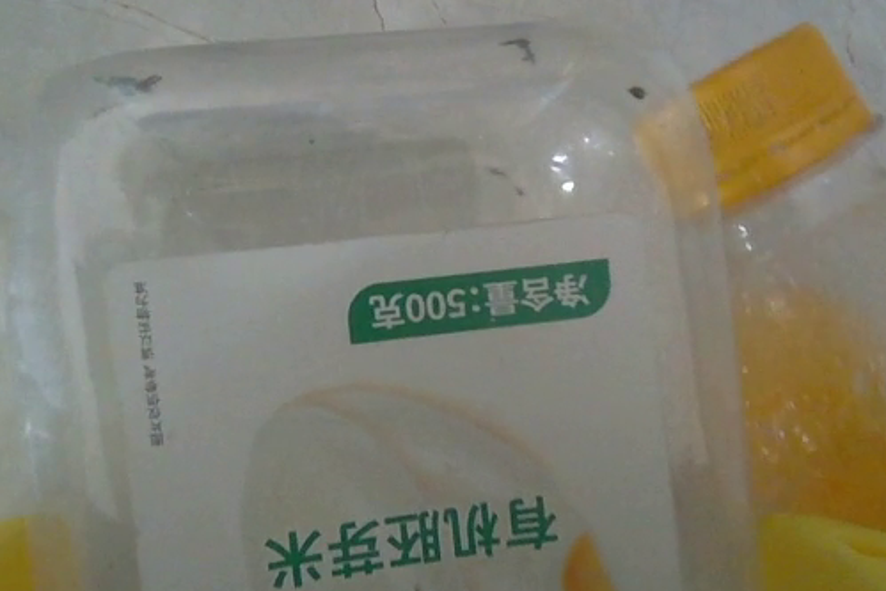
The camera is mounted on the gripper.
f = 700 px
Q1. Relative to the claw's center line in the wrist camera, how far up or down is the yellow-orange bottle seen at (856, 274)? Report lengths in cm.
A1. up 1.3 centimeters

Q2. How far is the yellow-orange bottle seen at (856, 274) beyond where the jaws currently end, along the gripper axis? Report lengths in cm.
A2. around 6.1 centimeters

Q3. What left-right shift would put the TCP in line with the yellow-orange bottle seen at (856, 274)? Report lengths in cm.
A3. right 9.3 centimeters

